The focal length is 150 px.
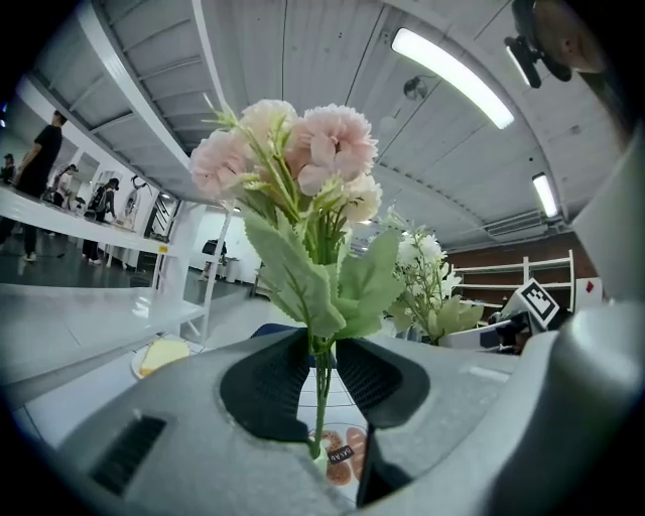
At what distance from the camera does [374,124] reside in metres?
1.477

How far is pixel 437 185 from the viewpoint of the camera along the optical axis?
2.157 metres

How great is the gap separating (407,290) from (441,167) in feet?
8.710

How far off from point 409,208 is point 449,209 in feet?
2.911

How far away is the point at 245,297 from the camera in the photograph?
4012mm

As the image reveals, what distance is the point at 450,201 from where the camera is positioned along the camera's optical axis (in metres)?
2.346

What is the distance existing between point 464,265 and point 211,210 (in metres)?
8.067

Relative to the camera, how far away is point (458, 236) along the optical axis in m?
3.604

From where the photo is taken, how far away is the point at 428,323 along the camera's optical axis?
0.541 feet

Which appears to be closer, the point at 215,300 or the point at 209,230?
the point at 215,300

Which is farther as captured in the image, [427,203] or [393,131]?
[427,203]

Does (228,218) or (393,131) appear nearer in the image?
(228,218)

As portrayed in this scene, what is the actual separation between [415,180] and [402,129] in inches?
41.25

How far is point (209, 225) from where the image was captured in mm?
4092

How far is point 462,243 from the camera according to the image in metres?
3.872

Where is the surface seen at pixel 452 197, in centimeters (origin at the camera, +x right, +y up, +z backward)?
(246.8, 107.9, -227.6)

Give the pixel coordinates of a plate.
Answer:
(138, 364)

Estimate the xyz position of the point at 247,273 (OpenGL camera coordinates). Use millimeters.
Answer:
(-2301, -618, -4365)
